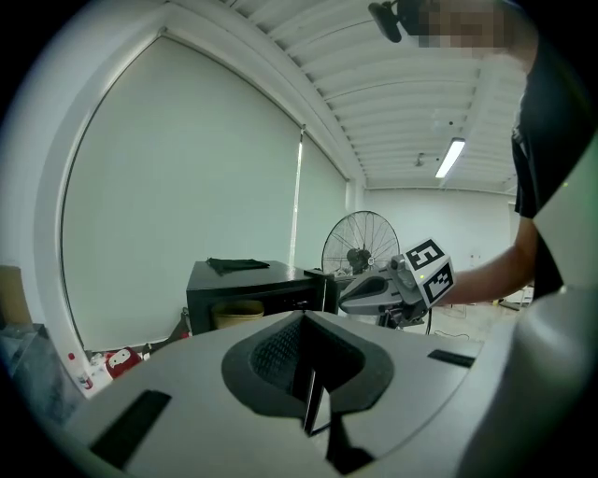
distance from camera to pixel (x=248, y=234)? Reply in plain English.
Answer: Somewhere near 1.1 m.
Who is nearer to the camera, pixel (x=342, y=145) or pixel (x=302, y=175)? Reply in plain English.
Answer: Pixel (x=302, y=175) is closest.
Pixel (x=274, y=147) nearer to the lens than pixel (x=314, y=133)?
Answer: Yes.
